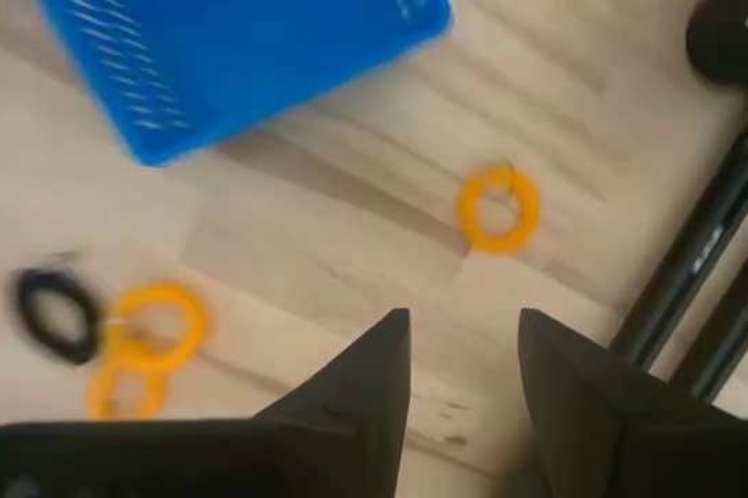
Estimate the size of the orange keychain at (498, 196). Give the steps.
True span ~ 5.4 cm
Endpoints: (498, 165), (498, 252)
Apparent span = 252 - 165 = 87 px
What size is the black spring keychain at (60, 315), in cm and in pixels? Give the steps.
True span ~ 6.1 cm
Endpoints: (15, 273), (98, 351)
Apparent span = sqrt((98 - 15)**2 + (351 - 273)**2) = 114 px
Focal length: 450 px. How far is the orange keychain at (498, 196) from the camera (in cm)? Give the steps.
Distance = focal length * true span / apparent span = 450 * 5.4 / 87 = 27.9 cm
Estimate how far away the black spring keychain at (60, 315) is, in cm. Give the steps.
Distance = focal length * true span / apparent span = 450 * 6.1 / 114 = 24.1 cm
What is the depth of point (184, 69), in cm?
23.8
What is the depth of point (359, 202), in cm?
26.6
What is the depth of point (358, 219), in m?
0.27
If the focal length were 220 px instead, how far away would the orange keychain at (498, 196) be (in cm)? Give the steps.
Distance = focal length * true span / apparent span = 220 * 5.4 / 87 = 13.7 cm
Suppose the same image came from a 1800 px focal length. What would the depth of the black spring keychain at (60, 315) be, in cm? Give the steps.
Distance = focal length * true span / apparent span = 1800 * 6.1 / 114 = 96.3 cm
